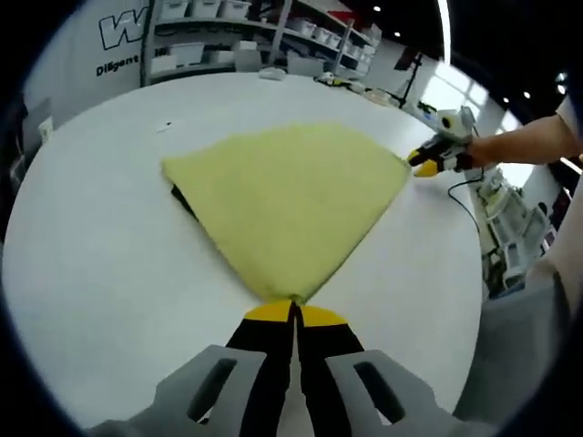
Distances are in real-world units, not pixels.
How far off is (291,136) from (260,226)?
7.62 inches

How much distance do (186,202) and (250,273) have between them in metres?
0.096

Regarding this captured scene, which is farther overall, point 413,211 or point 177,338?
point 413,211

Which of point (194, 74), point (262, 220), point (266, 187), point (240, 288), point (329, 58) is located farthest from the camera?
point (329, 58)

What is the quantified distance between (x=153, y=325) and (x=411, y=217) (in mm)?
320

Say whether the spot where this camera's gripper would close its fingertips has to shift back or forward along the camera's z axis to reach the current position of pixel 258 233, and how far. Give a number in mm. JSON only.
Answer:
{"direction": "forward", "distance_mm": 38}

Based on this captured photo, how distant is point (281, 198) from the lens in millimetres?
195

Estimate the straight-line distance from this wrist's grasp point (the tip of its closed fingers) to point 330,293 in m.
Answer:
0.040

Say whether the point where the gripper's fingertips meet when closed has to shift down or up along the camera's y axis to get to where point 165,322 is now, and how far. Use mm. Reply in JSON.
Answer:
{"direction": "down", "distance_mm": 24}

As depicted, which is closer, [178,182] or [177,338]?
[177,338]

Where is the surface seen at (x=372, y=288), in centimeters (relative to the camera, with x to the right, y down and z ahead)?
(7.0, 6.4, 15.8)

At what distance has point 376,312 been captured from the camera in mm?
142

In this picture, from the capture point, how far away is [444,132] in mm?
278

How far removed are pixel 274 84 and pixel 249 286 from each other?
0.801 meters

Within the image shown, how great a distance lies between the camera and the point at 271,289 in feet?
0.442

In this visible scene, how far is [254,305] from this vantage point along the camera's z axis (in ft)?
0.420

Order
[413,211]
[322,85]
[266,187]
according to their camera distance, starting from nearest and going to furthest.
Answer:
[266,187], [413,211], [322,85]

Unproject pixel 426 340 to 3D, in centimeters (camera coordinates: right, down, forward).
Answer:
(12.9, 12.0, 12.7)

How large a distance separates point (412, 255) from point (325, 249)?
0.115 meters

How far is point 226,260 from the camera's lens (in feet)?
0.478

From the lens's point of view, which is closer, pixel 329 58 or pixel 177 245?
pixel 177 245

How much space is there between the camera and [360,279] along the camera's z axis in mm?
161

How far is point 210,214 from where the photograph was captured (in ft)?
0.527

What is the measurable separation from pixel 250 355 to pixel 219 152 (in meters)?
0.228

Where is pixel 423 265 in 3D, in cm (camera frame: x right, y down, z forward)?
(15.4, 5.7, 19.0)

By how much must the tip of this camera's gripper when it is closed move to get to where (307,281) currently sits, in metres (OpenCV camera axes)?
(0.012, 0.000, 0.022)

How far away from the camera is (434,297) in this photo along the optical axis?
16.3 cm
